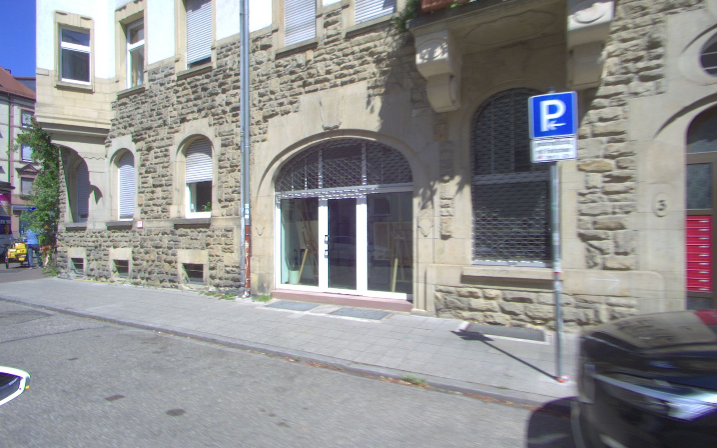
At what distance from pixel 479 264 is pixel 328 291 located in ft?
10.6

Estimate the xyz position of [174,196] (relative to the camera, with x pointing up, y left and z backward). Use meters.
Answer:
(0.70, 4.87, -9.84)

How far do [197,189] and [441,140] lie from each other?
23.4 ft

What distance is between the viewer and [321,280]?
7982mm

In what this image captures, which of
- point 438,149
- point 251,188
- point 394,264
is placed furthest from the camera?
point 251,188

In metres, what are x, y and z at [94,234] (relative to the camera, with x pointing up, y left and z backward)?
(-0.32, 8.28, -11.58)

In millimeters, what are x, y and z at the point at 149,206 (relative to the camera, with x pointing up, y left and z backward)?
(455, 5826, -10343)

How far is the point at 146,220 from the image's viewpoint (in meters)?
10.4

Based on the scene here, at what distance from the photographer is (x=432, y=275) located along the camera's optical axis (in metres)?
6.40

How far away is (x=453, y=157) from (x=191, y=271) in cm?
720

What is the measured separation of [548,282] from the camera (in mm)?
5512

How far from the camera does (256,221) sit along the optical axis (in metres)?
8.50

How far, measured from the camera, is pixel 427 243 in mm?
6530

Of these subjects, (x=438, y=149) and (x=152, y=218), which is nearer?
(x=438, y=149)

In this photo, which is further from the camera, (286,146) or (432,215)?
(286,146)

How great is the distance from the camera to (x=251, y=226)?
854cm

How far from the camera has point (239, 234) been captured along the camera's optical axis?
8654mm

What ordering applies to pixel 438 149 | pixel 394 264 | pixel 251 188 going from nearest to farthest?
pixel 438 149, pixel 394 264, pixel 251 188

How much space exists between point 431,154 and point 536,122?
268cm

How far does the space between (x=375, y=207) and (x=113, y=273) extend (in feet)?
27.5

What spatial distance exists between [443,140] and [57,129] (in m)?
11.2

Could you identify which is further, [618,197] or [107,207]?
[107,207]

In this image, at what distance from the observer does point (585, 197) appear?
5.41 meters
